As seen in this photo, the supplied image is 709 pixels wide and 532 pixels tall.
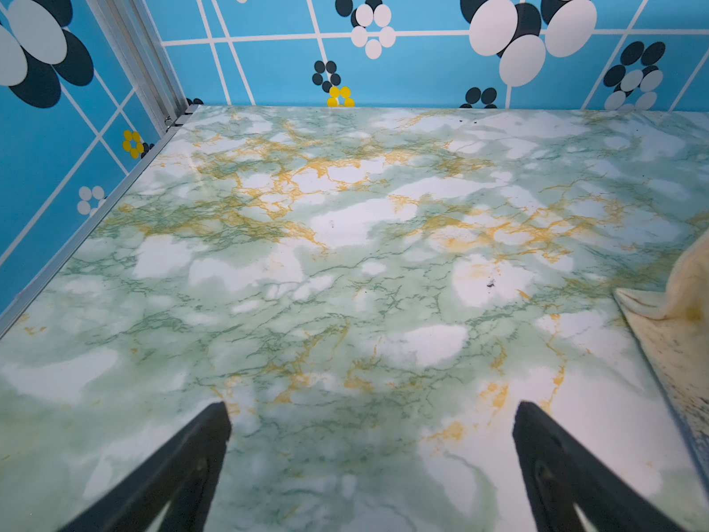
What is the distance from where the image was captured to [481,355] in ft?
0.59

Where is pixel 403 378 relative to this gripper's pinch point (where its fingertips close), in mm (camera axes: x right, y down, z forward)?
(25, 15, 77)

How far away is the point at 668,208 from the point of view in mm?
247

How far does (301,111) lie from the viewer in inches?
14.59

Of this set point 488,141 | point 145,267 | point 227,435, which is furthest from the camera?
point 488,141

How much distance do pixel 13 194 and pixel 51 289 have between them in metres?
0.11

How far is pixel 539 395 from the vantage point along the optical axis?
0.544ft

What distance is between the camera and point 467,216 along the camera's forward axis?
0.25m

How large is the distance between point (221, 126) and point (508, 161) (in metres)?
0.33

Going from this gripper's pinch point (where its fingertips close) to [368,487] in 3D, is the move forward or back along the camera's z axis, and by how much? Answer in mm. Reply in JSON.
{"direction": "forward", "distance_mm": 48}

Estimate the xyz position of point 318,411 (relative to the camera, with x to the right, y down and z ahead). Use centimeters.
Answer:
(-1.9, 7.3, 16.6)

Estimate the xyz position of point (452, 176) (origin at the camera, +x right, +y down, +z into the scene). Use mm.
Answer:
(95, -82, 282)

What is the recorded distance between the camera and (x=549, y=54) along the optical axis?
349 mm

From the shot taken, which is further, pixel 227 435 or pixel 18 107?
pixel 18 107

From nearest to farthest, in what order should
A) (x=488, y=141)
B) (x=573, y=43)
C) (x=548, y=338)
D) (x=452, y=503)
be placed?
1. (x=452, y=503)
2. (x=548, y=338)
3. (x=488, y=141)
4. (x=573, y=43)

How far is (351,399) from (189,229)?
186mm

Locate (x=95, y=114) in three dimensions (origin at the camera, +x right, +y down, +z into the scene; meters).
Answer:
(-0.284, -0.157, 0.329)

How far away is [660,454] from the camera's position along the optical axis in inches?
5.80

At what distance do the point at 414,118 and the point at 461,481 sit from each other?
337 millimetres

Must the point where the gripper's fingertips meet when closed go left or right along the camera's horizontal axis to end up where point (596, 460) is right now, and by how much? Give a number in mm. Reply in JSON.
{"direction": "right", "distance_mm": 49}

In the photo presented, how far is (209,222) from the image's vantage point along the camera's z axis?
256 millimetres

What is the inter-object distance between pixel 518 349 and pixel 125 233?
0.31 m

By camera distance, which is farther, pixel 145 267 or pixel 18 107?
pixel 18 107

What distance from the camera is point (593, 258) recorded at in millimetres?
218

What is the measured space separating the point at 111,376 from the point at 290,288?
111mm

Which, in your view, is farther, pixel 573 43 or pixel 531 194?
pixel 573 43

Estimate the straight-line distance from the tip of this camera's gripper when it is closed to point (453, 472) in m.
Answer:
0.08
